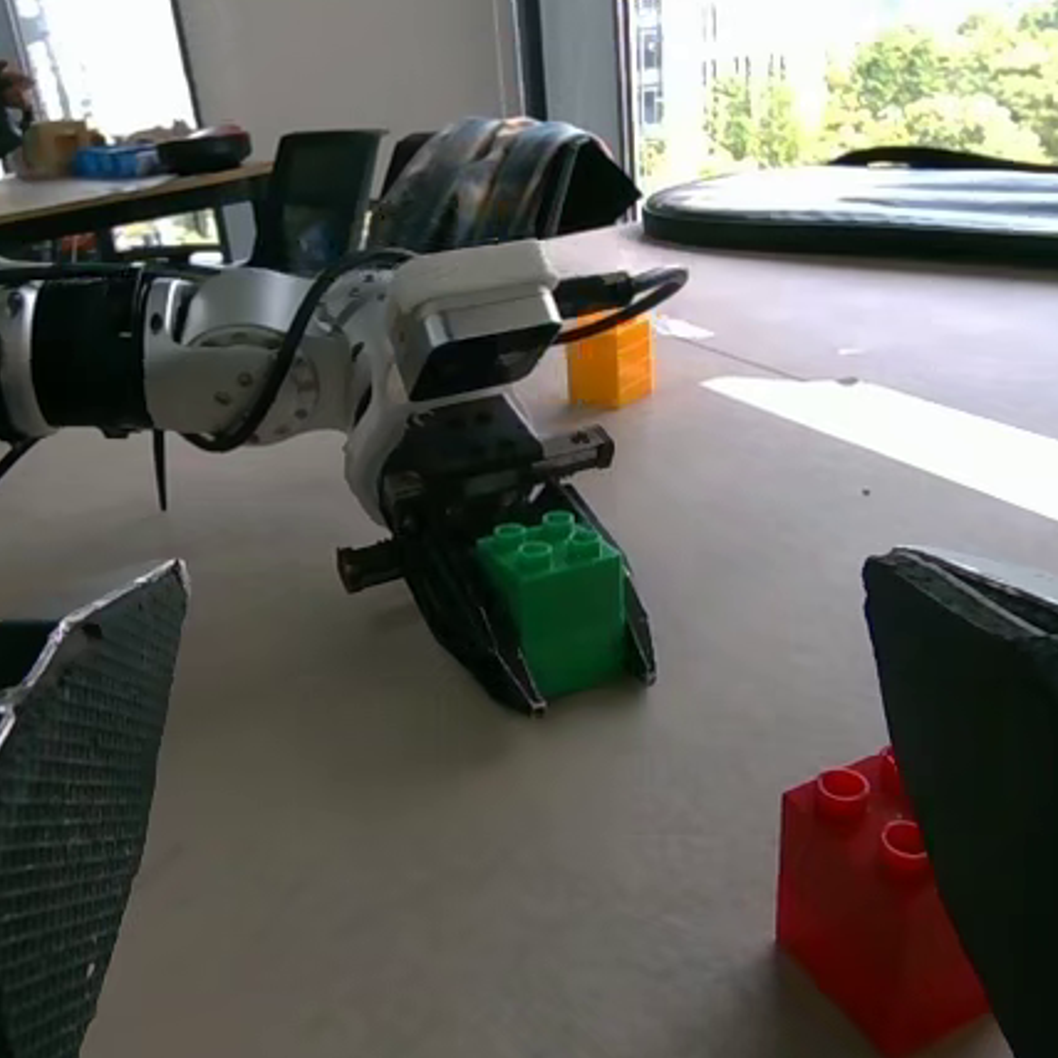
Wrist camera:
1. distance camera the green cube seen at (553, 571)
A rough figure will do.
277 millimetres.
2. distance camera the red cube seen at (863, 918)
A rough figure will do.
168 millimetres.
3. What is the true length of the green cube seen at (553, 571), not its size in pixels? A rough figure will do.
51 millimetres.
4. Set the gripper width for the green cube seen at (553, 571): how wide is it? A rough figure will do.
33 millimetres.
